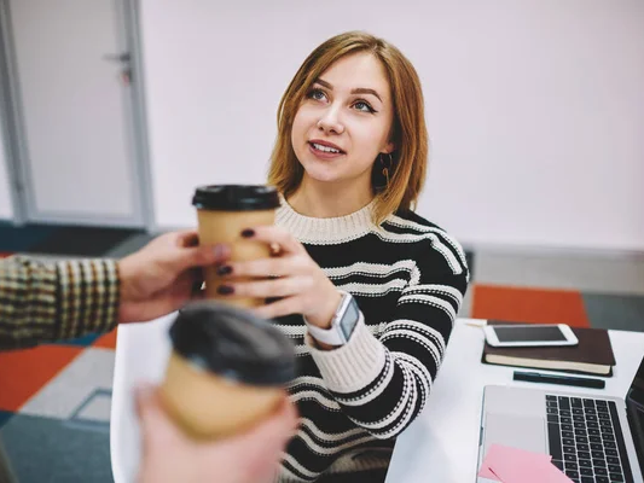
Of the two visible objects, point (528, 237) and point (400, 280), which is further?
point (528, 237)

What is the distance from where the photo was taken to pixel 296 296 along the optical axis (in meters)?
0.73

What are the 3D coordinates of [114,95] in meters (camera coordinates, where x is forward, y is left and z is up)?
(4.15, 1.43, 1.00)

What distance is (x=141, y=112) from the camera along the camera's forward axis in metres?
4.14

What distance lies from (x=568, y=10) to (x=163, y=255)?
3409 millimetres

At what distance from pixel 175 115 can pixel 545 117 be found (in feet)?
7.86

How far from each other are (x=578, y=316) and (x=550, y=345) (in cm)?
199

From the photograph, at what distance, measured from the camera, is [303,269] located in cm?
73

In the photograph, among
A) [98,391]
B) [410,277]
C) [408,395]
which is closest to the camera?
[408,395]

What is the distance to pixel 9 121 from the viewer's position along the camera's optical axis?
4344 millimetres

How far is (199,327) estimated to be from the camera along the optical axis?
0.44 metres

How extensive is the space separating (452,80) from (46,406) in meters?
2.82

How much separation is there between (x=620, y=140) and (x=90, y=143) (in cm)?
351

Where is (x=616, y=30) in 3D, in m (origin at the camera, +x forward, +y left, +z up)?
(3.48, -1.69, 1.21)

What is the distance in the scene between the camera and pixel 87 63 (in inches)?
162

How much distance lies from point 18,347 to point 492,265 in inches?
133

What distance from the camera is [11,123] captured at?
14.3 feet

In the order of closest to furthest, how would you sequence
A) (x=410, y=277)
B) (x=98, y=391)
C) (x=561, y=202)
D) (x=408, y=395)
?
(x=408, y=395) → (x=410, y=277) → (x=98, y=391) → (x=561, y=202)

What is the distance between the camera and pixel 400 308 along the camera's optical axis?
1.10 metres

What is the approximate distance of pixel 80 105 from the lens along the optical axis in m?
4.23

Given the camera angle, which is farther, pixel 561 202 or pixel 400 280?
pixel 561 202

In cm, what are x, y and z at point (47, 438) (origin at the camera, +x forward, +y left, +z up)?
(217, 99, -71)

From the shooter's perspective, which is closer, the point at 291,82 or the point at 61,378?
the point at 291,82
